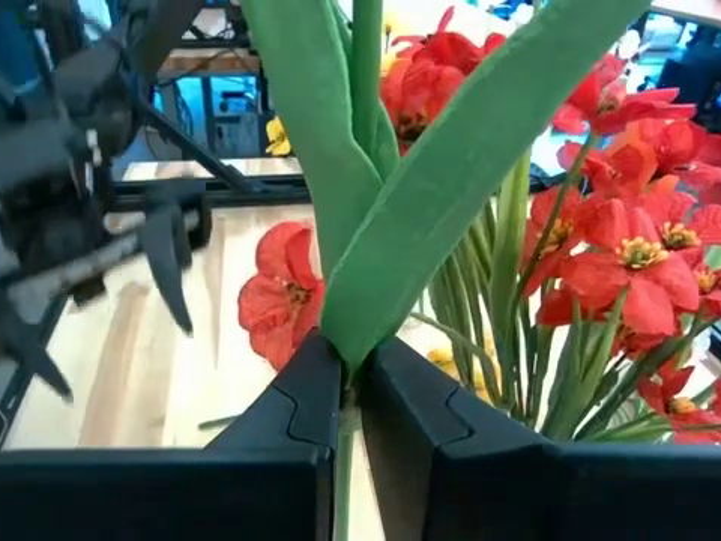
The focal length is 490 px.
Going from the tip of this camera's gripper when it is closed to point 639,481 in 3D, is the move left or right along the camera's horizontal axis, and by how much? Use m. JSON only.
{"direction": "right", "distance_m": 0.021}

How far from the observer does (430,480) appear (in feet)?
0.204

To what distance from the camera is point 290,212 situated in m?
0.769

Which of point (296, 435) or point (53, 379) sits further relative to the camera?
point (53, 379)

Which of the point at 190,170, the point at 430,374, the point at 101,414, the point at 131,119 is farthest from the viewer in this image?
the point at 190,170

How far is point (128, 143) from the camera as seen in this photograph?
356mm

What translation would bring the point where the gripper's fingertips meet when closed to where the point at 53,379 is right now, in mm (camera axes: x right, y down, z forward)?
(-164, 41, 136)

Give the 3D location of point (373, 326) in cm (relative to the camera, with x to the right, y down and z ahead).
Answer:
(0.2, 1.1, 9.5)

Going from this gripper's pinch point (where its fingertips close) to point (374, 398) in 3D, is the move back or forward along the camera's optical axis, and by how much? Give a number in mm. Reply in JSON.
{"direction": "back", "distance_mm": 23}

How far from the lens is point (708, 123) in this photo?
318.5 cm

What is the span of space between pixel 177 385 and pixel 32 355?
0.795ft

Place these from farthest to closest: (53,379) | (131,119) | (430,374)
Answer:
(131,119) → (53,379) → (430,374)

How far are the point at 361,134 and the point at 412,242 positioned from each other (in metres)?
0.025

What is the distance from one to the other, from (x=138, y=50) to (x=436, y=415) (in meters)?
0.411

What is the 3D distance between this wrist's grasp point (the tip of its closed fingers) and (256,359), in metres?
0.426

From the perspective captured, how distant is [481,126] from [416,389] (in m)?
0.045

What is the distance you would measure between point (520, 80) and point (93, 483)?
8.3 cm

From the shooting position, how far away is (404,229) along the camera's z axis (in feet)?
0.294

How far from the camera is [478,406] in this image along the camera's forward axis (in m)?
0.070

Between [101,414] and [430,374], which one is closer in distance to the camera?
[430,374]

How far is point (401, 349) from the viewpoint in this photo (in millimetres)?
92

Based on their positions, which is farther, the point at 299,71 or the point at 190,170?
the point at 190,170

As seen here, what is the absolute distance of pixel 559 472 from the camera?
0.037m

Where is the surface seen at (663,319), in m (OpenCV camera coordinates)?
(0.081, 0.013, 0.139)

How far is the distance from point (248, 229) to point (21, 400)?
14.75 inches

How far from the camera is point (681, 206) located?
0.575ft

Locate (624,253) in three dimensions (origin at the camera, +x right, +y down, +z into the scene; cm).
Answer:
(7.7, -0.5, 15.1)
